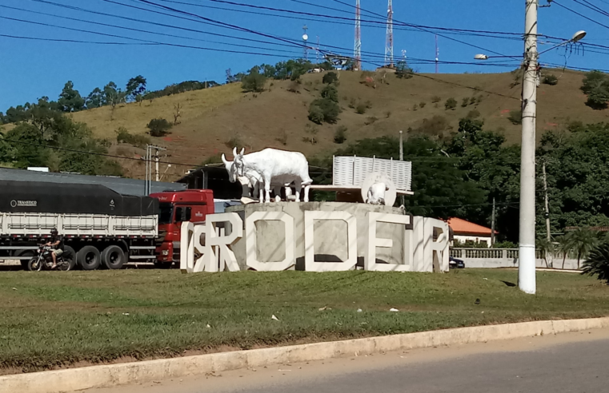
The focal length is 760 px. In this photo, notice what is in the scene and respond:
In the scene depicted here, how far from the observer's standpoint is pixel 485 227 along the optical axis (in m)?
73.6

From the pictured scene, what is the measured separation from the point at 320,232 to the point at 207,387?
48.5 ft

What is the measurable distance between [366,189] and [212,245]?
558 centimetres

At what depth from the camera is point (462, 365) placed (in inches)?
407

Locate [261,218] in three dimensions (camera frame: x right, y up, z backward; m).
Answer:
(-1.26, -0.64, -22.20)

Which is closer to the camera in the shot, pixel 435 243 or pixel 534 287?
pixel 534 287

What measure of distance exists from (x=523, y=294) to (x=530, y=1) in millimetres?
8125

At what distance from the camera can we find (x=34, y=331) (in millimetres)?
10508

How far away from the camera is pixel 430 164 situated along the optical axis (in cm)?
5794

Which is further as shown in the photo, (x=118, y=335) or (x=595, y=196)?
(x=595, y=196)

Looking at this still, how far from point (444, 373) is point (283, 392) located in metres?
2.43

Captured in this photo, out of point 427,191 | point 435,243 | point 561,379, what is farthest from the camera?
point 427,191

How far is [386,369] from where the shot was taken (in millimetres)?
9906

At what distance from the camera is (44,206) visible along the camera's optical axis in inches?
1213

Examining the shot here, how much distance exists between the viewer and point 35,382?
7785 millimetres

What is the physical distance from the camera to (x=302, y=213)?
2228 cm

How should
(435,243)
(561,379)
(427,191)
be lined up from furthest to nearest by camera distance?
(427,191) → (435,243) → (561,379)

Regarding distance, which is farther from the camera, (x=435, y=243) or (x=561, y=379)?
(x=435, y=243)

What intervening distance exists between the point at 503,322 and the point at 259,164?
10.9m

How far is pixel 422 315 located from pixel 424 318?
0.60 m

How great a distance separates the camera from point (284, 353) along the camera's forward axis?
10.0 meters

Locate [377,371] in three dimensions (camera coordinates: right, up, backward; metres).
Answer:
(0.93, -2.24, -9.77)

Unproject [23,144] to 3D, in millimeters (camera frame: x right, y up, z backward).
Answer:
(-25109, 4686, -68062)
